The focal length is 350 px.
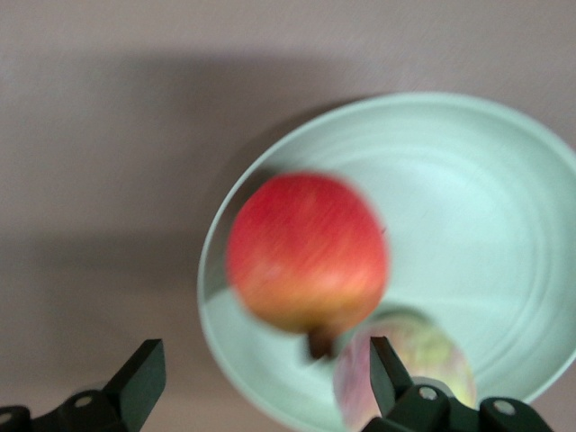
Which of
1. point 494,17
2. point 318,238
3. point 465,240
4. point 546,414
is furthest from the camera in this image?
point 546,414

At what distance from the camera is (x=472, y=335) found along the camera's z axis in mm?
227

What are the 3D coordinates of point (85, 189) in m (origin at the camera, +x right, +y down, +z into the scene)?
(-0.123, -0.017, 0.207)

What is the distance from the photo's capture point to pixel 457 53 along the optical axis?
173 mm

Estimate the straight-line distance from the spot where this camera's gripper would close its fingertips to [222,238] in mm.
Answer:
66

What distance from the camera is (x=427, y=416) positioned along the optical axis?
0.09 m

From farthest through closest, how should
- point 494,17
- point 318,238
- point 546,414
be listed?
point 546,414 → point 494,17 → point 318,238

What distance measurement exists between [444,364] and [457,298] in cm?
5.6

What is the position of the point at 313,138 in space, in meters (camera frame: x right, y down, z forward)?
(0.012, -0.040, 0.175)

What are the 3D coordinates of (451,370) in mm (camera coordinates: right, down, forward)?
(83, 79, 177)

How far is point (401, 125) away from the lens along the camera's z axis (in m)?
0.17

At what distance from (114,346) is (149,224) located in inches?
4.05

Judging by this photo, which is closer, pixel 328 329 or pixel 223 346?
pixel 328 329

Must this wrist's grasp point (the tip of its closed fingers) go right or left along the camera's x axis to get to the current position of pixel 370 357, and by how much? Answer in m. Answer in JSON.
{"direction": "right", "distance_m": 0.044}

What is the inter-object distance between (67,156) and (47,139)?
13 millimetres

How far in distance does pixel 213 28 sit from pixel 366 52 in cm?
7.8

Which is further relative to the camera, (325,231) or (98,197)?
(98,197)

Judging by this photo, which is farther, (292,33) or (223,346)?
(223,346)

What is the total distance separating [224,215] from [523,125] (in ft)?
0.51

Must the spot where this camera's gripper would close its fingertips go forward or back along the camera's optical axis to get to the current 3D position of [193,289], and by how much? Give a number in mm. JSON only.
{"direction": "forward", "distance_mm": 65}

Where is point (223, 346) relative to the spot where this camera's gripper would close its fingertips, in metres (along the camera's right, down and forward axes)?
(-0.031, 0.021, 0.055)

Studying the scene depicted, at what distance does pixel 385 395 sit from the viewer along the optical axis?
0.12 meters

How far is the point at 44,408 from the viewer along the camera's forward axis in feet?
0.89

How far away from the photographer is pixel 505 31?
16.9 cm

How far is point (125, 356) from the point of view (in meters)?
0.25

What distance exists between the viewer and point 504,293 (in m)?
0.21

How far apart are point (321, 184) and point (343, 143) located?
0.130 ft
